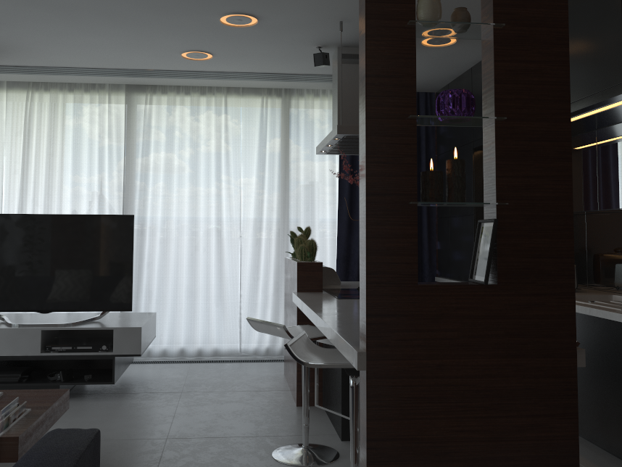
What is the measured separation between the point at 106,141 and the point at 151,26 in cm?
202

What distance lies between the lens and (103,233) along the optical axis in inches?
183

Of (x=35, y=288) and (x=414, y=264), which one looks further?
(x=35, y=288)

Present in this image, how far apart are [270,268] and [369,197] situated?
4053mm

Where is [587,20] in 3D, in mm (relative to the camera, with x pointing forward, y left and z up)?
(3560, -1545, 1190)

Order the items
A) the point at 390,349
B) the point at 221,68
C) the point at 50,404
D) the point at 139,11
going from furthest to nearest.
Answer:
1. the point at 221,68
2. the point at 139,11
3. the point at 50,404
4. the point at 390,349

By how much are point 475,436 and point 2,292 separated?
363cm

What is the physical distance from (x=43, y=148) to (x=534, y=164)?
4984 millimetres

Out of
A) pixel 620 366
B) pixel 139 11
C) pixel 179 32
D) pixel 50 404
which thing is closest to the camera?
pixel 50 404

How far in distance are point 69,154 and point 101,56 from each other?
1362 mm

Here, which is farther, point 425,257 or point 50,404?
point 425,257

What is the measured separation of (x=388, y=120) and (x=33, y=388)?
11.4 feet

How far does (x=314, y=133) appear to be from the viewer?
6209 mm

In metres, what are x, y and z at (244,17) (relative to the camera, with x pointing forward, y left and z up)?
(4.05, 0.43, 1.39)

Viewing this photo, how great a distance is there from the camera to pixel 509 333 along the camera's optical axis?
7.22 feet

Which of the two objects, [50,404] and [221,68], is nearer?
[50,404]

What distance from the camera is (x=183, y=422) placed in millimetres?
3974

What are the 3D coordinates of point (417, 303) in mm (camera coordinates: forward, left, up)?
(2164, -355, -231)

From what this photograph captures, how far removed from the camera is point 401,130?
2.16 m

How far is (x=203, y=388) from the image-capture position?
4858 mm

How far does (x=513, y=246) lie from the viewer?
221 centimetres

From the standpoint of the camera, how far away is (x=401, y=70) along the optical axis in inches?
85.1

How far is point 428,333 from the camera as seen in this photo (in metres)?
2.17
